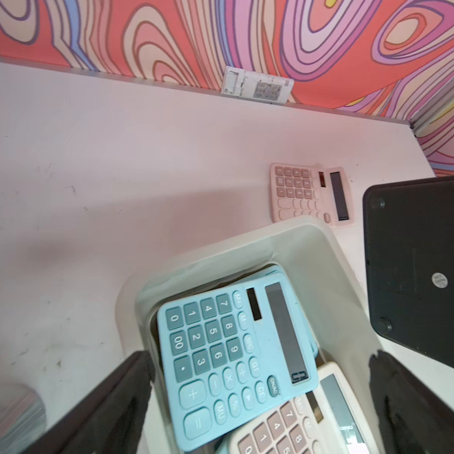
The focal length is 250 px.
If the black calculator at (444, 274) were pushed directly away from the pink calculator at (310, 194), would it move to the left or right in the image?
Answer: Right
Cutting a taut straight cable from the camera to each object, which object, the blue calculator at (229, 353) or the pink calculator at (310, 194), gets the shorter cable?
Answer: The blue calculator
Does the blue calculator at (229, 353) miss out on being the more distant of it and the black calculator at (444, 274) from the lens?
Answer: No
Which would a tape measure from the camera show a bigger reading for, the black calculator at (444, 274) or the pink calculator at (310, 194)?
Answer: The pink calculator
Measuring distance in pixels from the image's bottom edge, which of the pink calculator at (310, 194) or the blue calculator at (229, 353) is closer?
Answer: The blue calculator
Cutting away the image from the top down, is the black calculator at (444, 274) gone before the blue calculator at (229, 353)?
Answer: Yes
